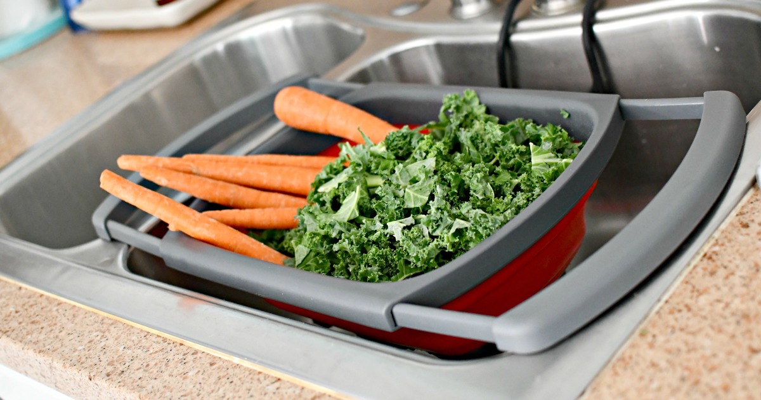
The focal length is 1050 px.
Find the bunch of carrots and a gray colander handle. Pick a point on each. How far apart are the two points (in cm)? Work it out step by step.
Bunch of carrots: pixel (244, 178), depth ≈ 88.1 cm
Gray colander handle: pixel (623, 247), depth ≈ 60.2 cm
Offset across the image ≈ 25.8 cm
Depth offset = 88.1 - 60.2 = 27.9 cm
Distance = sqrt(offset across the image^2 + depth offset^2) = sqrt(25.8^2 + 27.9^2) = 38.0 cm
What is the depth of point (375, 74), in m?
1.040
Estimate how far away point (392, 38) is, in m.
1.050
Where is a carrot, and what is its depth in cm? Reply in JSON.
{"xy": [232, 172], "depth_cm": 87.8}
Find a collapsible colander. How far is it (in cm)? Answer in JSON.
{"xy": [490, 264], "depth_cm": 65.6}
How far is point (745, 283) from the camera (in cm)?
58.0
